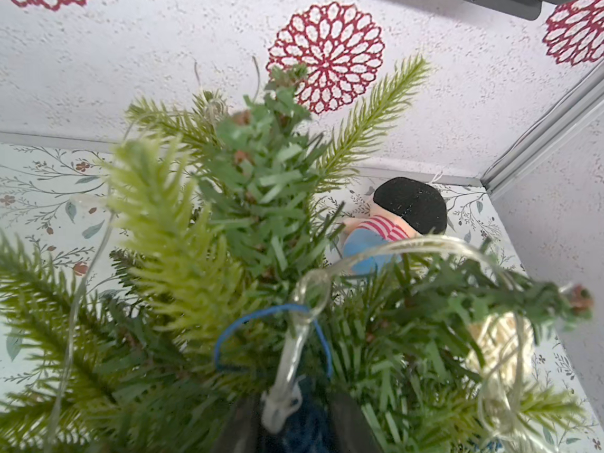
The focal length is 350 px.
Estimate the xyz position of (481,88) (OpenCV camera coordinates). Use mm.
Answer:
(277, -201, 538)

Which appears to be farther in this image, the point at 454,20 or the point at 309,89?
the point at 309,89

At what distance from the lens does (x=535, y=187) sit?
72.9 centimetres

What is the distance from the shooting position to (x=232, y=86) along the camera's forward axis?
0.50 m

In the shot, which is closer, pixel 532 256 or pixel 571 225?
pixel 571 225

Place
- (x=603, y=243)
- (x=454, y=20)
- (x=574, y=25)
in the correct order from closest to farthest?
1. (x=454, y=20)
2. (x=574, y=25)
3. (x=603, y=243)

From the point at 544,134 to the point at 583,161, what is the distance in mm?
81

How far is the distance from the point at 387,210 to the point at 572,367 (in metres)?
0.36

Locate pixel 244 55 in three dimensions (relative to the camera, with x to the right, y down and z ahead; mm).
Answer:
(-77, -212, 459)

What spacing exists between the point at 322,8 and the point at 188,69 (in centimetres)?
19.1

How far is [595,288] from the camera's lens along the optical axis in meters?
0.61

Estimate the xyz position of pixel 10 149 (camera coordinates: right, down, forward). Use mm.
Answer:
(-393, -98, 472)

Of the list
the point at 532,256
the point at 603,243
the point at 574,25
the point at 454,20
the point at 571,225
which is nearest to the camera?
the point at 454,20

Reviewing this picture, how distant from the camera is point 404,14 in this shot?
1.411 feet

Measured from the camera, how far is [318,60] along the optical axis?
47.5 cm

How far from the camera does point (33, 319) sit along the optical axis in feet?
0.45

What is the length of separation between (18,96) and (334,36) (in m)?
0.43

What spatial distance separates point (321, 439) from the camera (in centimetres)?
7.5

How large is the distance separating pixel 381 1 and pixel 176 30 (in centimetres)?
25.1

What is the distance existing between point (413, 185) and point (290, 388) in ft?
1.79

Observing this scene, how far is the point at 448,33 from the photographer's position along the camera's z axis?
0.46 meters

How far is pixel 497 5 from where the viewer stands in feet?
1.14

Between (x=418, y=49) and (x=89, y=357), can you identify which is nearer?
(x=89, y=357)
